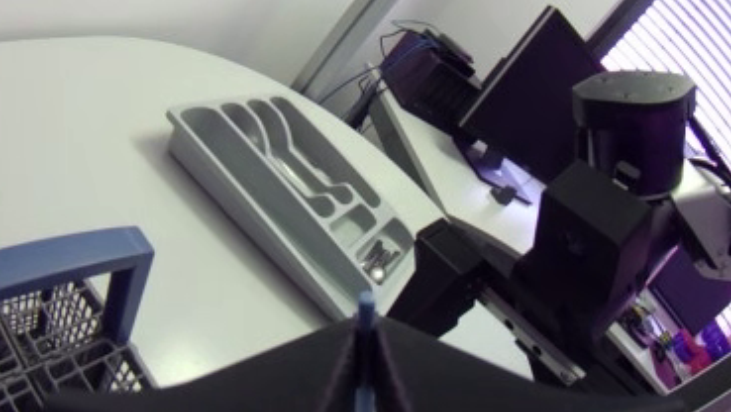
<question>Estimate the true distance between the point at 486,325 and the point at 516,48. I need it in cm.</question>
<answer>77.5 cm.</answer>
<question>If I'm looking through this camera, how far away is the point at 722,254 (cm)?</question>
<answer>19.9 cm.</answer>
<question>What is the depth value of the point at 173,206 (cm)?</question>
<answer>49.4 cm.</answer>
<question>The point at 478,264 nearer to the lens than the point at 486,325?</question>
<answer>Yes.</answer>
<question>Let me know the depth of the point at 175,183. I need it in cm.</question>
<answer>52.3 cm.</answer>
